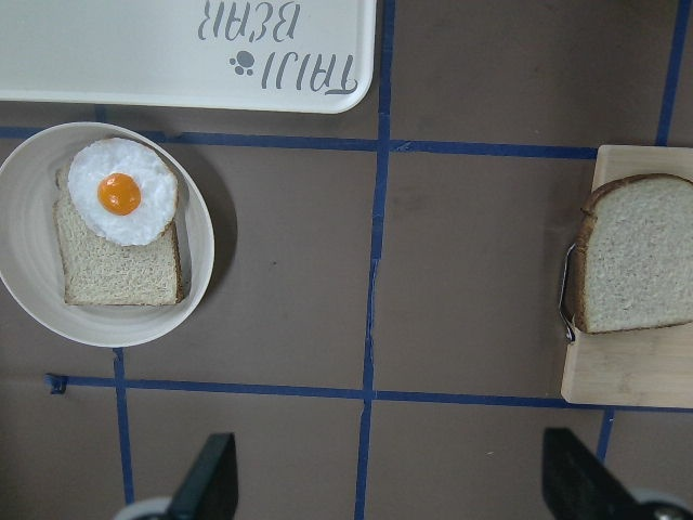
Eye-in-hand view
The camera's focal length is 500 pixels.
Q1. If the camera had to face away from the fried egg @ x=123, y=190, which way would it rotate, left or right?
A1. right

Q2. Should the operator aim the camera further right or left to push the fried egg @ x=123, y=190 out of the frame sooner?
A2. right

